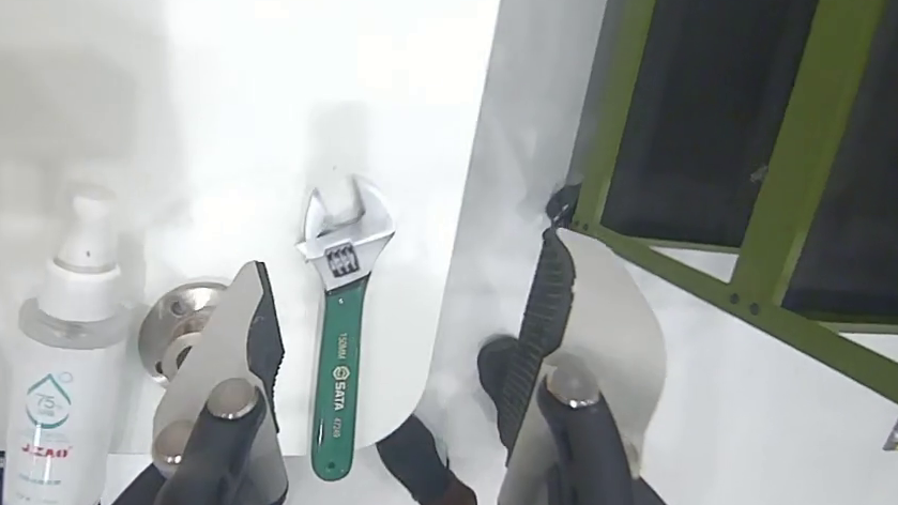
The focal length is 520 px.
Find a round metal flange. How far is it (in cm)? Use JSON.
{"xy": [174, 327], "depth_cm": 21.9}
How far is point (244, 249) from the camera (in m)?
0.224
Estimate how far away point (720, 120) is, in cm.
77.8
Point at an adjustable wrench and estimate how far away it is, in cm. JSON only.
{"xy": [340, 358], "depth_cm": 24.0}
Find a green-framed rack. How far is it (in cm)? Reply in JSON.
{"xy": [704, 103], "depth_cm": 76.1}
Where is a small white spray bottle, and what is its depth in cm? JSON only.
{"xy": [63, 392], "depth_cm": 19.3}
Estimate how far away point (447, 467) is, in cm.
103.8
